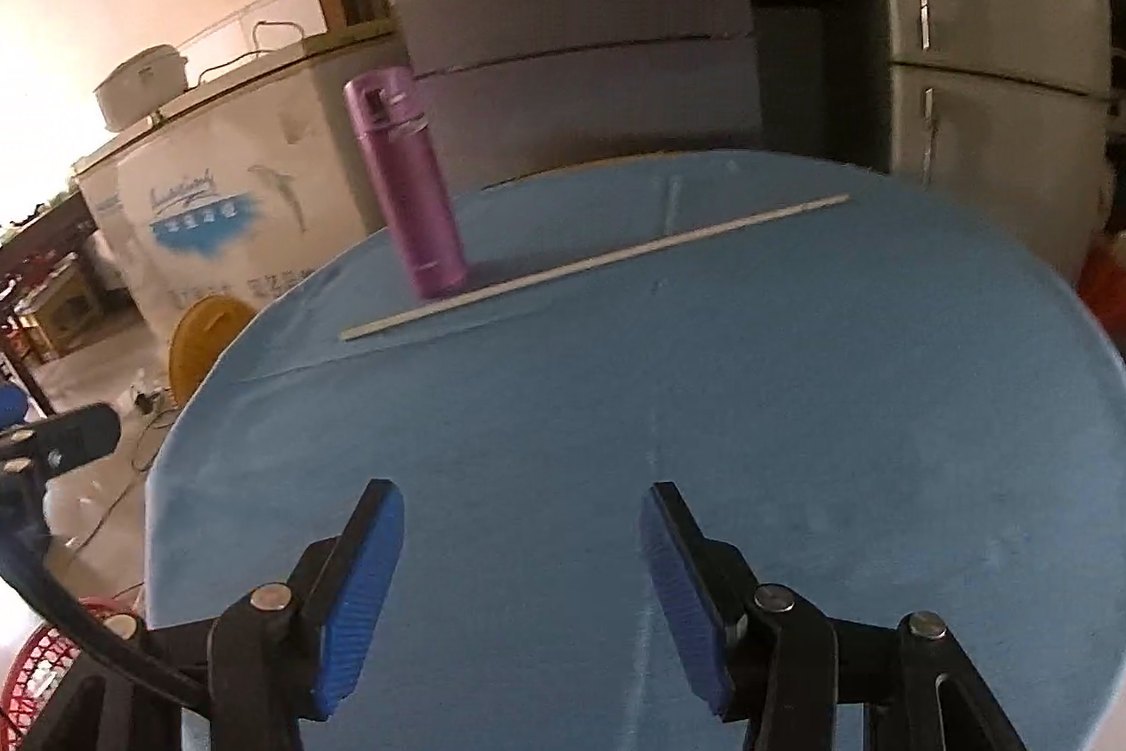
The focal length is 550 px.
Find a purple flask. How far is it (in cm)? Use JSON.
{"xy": [409, 191], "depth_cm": 45.5}
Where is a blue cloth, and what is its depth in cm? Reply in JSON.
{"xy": [729, 396], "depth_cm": 33.3}
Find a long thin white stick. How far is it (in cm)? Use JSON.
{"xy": [596, 261], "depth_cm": 50.3}
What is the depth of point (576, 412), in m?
0.353
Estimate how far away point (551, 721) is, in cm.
19.8
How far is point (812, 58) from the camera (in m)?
1.119
